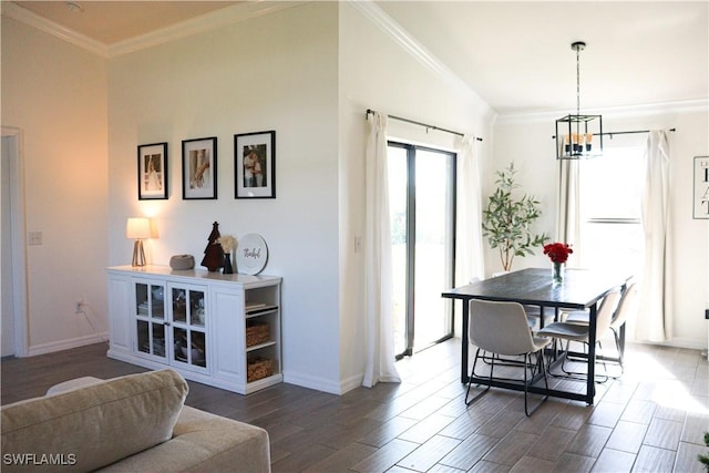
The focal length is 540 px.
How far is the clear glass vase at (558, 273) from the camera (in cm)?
480.9
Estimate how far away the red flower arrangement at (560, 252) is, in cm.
477.7
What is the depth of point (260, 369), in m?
4.236
